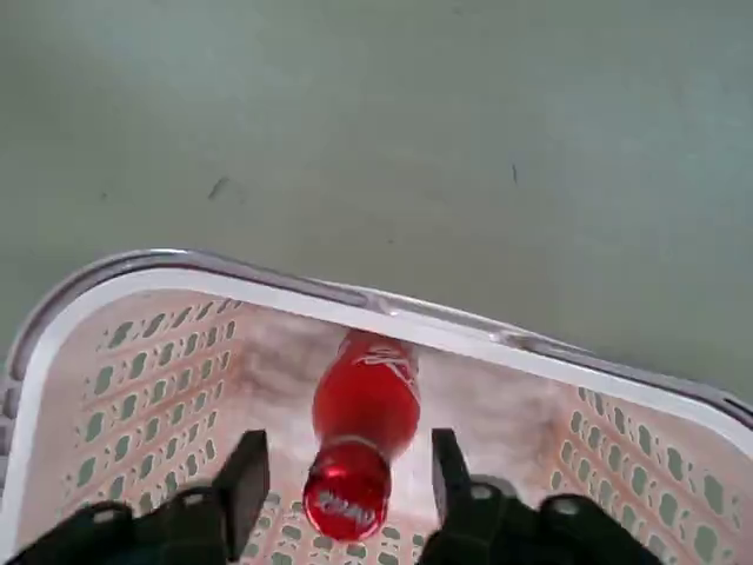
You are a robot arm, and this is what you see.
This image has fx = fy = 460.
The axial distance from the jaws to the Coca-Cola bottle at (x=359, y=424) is two centimetres.
